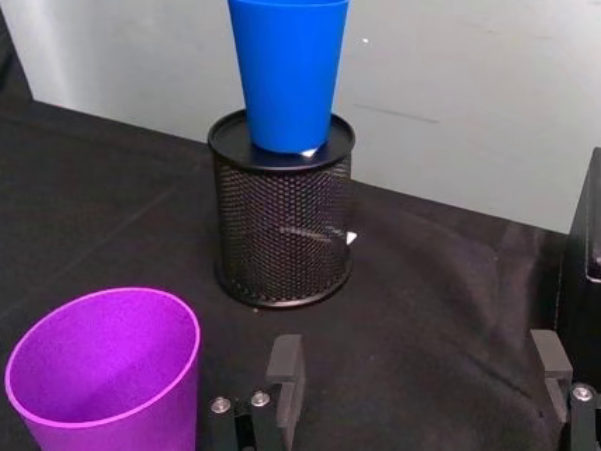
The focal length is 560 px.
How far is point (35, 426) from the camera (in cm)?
17.1
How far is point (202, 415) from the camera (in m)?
0.264
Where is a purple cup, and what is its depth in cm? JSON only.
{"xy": [107, 402], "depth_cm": 23.8}
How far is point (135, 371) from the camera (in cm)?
24.0
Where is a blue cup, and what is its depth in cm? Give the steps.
Position in the image: (289, 68)
Edges: (239, 68), (339, 68)
Apparent size = 339 − 239 = 100 px
Real size ≈ 5.1 cm
Depth = focal length × real size ÷ apparent size = 560 × 5.1 ÷ 100 = 28.6 cm
